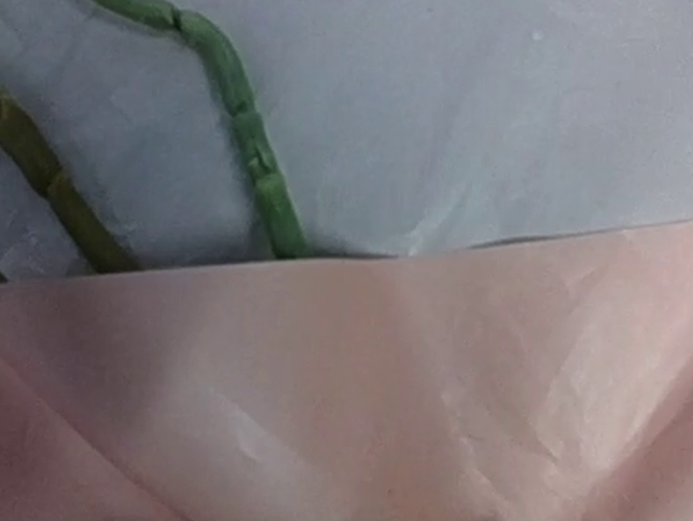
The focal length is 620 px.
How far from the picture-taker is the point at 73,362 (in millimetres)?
91

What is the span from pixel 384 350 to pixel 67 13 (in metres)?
0.08

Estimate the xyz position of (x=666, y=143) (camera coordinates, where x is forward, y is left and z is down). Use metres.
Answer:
(0.092, -0.053, -0.019)

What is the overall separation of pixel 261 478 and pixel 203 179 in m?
0.05

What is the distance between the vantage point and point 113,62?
0.10 meters

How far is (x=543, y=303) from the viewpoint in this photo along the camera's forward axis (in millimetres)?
91

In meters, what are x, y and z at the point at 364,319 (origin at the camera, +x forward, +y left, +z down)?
(0.091, -0.003, 0.009)

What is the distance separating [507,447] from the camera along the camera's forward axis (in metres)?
0.09

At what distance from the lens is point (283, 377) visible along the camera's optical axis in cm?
8.9

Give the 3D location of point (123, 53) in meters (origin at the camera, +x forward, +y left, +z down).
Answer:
(0.099, 0.039, -0.036)

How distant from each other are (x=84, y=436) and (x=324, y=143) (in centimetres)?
6.1

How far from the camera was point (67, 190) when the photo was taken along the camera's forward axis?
99 millimetres

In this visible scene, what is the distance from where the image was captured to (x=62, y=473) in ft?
0.29

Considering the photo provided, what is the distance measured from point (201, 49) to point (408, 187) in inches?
1.63

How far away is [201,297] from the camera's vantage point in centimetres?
9.1

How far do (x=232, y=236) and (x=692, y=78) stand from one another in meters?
0.08

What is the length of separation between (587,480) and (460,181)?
0.05 meters

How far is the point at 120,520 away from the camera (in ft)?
0.29
